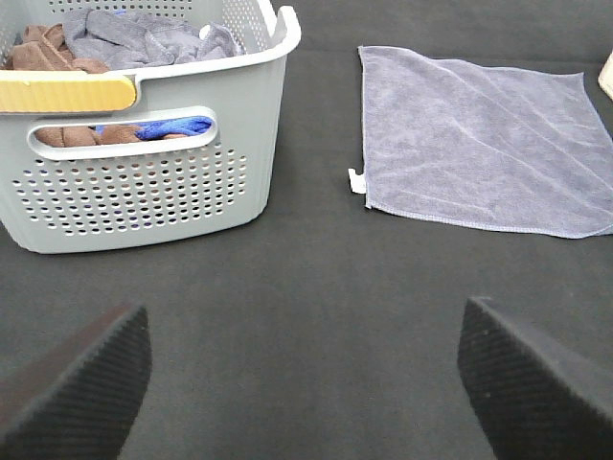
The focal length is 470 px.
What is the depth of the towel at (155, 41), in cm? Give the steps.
Physical span ≈ 18.3 cm
Opposite edges: (66, 37), (238, 45)
Span in pixels = sqrt((238 - 66)^2 + (45 - 37)^2) = 172 px
Distance = focal length * physical span / span in pixels = 470 * 18.3 / 172 = 50.0 cm
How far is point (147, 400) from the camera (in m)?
0.348
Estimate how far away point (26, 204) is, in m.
0.359
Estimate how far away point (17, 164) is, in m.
0.327
